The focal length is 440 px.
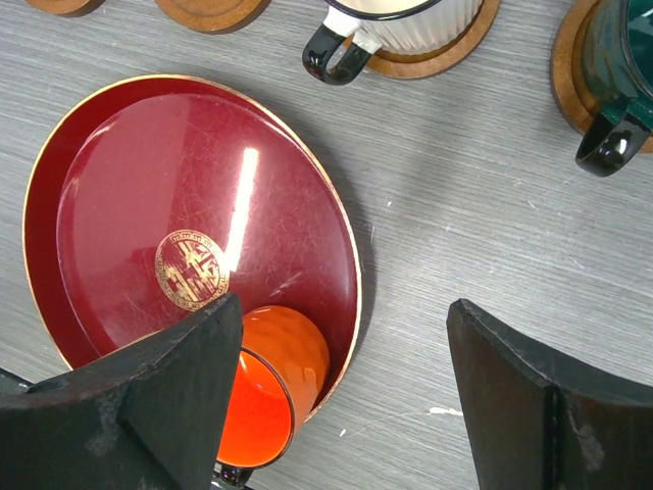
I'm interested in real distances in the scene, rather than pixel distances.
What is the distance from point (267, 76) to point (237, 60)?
27 mm

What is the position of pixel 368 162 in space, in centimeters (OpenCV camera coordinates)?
(3.1, -5.8, 31.2)

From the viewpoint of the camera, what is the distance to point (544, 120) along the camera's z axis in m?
0.271

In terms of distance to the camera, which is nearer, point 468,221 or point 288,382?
point 288,382

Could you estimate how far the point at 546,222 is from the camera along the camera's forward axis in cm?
28.2

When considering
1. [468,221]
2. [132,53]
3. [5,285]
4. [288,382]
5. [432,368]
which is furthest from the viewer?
[5,285]

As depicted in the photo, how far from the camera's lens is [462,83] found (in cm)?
28.2

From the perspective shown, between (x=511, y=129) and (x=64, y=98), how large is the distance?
0.357m

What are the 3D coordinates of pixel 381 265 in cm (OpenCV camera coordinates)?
(4.1, 1.5, 32.5)

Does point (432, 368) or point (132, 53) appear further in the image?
point (132, 53)

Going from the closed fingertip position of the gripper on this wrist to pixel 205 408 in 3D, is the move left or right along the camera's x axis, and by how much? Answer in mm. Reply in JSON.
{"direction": "left", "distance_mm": 37}

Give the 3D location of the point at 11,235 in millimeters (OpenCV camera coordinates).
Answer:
(-298, -9, 434)

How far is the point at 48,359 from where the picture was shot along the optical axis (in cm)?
45.4

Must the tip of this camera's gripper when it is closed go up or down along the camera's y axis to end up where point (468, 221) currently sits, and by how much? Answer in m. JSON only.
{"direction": "up", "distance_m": 0.036}

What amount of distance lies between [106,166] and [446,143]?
27.7cm

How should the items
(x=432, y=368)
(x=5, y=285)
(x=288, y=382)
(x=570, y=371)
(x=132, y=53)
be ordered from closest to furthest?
(x=570, y=371), (x=288, y=382), (x=432, y=368), (x=132, y=53), (x=5, y=285)

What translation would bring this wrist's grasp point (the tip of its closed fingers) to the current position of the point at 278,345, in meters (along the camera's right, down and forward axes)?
(-0.037, 0.045, 0.140)

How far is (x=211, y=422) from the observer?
11.8cm

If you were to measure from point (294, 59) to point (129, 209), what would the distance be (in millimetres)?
187

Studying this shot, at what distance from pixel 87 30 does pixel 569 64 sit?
356 millimetres

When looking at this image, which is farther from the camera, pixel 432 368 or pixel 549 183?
pixel 432 368

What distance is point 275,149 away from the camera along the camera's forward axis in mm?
328

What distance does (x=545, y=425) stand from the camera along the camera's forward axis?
0.234ft

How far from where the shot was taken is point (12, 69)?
39.2 cm

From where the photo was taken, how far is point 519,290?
0.296m

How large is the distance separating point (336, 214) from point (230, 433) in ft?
0.538

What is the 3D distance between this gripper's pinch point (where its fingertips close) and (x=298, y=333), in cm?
17.3
